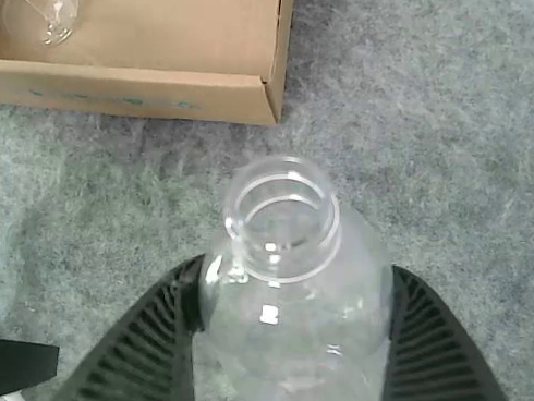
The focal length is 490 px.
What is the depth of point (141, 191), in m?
0.241
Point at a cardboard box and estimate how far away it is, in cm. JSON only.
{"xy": [181, 33], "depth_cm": 25.5}
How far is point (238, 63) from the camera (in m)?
0.249
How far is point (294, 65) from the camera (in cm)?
24.9
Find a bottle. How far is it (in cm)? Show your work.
Position in the image: (295, 280)
Opposite edges: (202, 307), (390, 307)
Size in pixels = 390 - 202 = 188 px
Actual size: about 4.7 cm
Distance from the camera = focal length * actual size / size in pixels = 490 * 4.7 / 188 = 12.2 cm
